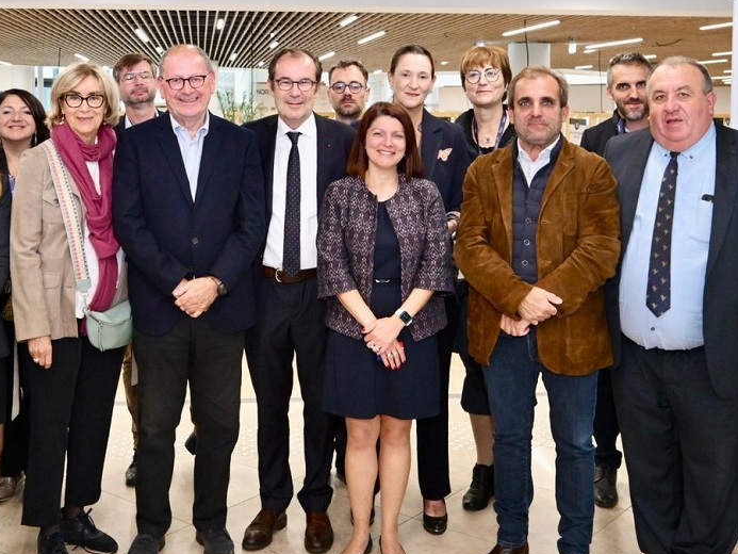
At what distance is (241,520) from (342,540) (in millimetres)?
450

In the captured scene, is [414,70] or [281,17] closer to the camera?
[414,70]

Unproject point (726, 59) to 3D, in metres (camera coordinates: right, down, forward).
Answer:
(8.53, -5.27, 20.37)

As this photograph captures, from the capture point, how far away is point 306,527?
322 centimetres

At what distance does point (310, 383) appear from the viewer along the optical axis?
3.08m

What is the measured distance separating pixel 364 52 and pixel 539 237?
51.5ft

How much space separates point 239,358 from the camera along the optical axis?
9.60ft

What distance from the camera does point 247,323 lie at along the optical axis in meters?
2.91

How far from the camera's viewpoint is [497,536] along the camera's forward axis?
3.13 metres

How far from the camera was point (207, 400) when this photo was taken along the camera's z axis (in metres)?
2.93

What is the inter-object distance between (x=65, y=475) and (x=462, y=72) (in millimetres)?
2337

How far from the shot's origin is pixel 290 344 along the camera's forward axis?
10.0 feet

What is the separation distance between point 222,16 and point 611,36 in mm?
8013

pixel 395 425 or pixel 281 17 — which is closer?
pixel 395 425

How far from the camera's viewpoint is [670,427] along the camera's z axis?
2861mm

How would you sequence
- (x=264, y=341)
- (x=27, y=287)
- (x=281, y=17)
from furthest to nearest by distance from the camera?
(x=281, y=17), (x=264, y=341), (x=27, y=287)

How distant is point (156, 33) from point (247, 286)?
1344cm

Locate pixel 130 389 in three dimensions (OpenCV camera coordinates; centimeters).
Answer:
(-112, 53, 373)

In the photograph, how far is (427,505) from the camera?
3387mm

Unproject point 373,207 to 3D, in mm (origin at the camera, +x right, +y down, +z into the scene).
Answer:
(11, -243, 2816)

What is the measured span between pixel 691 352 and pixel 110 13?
39.1 ft

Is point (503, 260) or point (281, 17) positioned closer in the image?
point (503, 260)

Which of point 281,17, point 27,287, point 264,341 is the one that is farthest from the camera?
point 281,17
